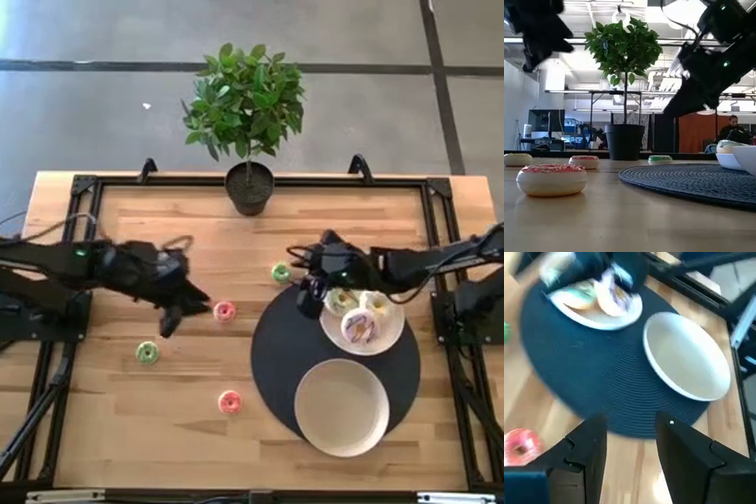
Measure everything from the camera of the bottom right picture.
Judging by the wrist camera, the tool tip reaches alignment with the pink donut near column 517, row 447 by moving down.
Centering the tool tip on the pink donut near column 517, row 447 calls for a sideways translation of 116 millimetres to the left.
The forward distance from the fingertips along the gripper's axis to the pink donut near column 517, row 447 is 112 millimetres.
